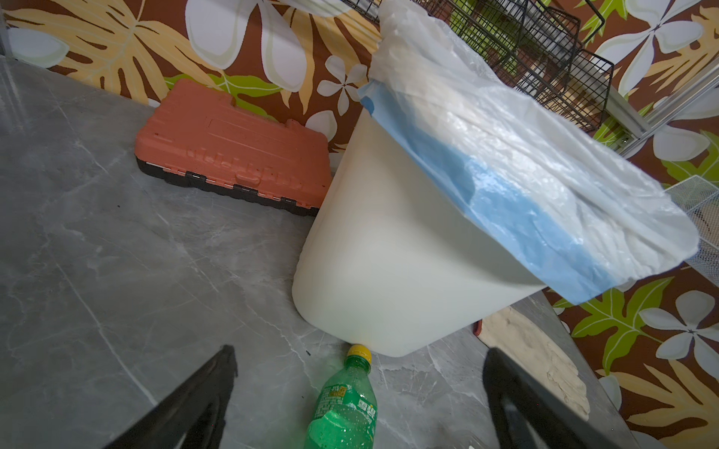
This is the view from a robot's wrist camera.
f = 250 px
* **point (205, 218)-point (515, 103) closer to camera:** Point (515, 103)
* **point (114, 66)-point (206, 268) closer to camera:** Point (206, 268)
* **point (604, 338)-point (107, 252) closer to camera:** Point (107, 252)
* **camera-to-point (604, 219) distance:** 0.129 meters
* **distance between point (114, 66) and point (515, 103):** 0.577 meters
